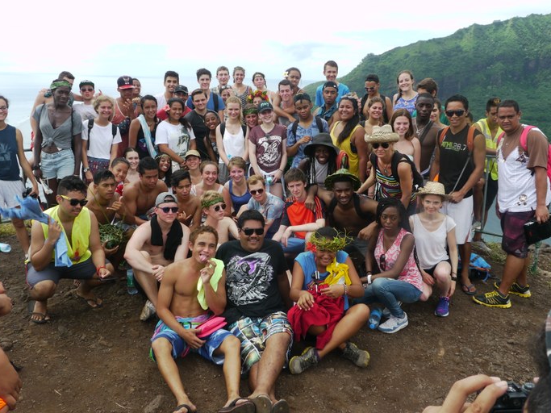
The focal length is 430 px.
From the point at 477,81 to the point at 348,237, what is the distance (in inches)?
2691

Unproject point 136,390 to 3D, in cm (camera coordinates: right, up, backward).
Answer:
(-125, -166, -390)

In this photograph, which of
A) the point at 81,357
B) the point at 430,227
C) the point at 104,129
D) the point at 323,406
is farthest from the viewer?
the point at 104,129

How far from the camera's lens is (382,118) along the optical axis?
648 centimetres

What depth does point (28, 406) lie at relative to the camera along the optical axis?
12.1 ft

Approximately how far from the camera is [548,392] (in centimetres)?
131

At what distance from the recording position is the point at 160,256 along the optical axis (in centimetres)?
499

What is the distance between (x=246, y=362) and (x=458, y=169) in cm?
360

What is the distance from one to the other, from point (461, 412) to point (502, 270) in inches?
177

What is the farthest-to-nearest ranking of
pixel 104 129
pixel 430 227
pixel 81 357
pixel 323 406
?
pixel 104 129
pixel 430 227
pixel 81 357
pixel 323 406

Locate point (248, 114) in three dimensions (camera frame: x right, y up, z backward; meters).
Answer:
(-0.43, 1.45, -6.78)

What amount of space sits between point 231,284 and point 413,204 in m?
2.64

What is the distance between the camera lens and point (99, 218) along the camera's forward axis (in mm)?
5505

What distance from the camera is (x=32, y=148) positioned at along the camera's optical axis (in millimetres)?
6735

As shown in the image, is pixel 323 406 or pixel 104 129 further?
pixel 104 129

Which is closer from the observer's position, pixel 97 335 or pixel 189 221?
pixel 97 335

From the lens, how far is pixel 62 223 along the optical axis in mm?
4853

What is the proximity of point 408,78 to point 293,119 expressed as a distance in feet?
6.80

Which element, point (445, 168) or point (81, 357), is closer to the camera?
point (81, 357)

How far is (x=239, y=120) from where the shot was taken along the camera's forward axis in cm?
682

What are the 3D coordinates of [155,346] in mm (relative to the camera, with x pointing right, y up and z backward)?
(-1086, -1264, -3897)

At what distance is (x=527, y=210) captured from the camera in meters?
5.13

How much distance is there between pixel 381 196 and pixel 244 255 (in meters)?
2.18
